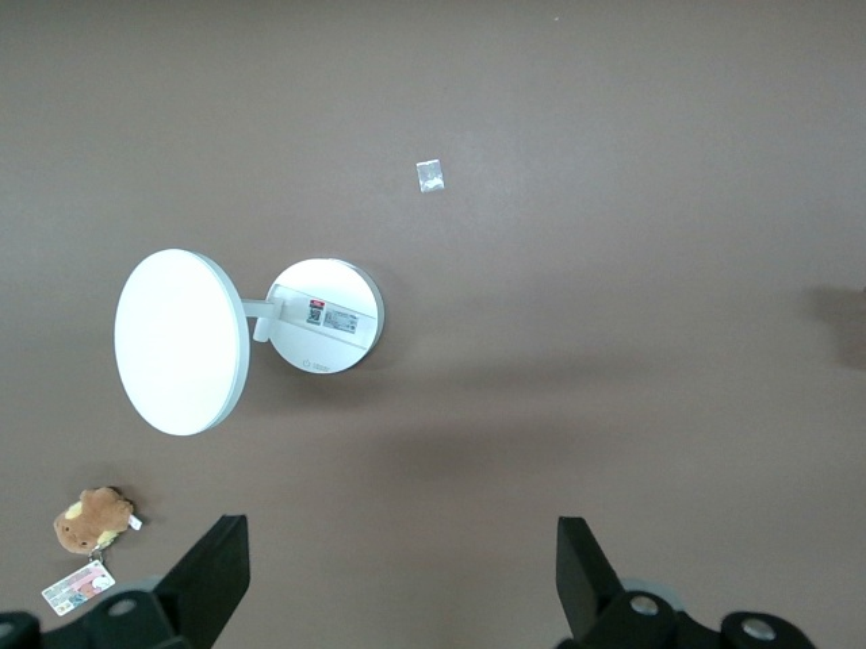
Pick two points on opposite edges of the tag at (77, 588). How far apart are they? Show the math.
Actual size ~ 8.2 cm
Edge pixels: (50, 605), (106, 570)
Apparent size = sqrt((106 - 50)**2 + (605 - 570)**2) = 66 px
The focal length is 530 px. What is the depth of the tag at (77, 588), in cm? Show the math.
Depth = focal length * actual size / apparent size = 530 * 8.2 / 66 = 65.8 cm
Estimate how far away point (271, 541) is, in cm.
60.4
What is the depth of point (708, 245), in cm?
53.0
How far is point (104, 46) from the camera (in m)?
0.539
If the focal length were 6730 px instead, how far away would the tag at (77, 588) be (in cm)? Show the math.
Depth = focal length * actual size / apparent size = 6730 * 8.2 / 66 = 836.2 cm
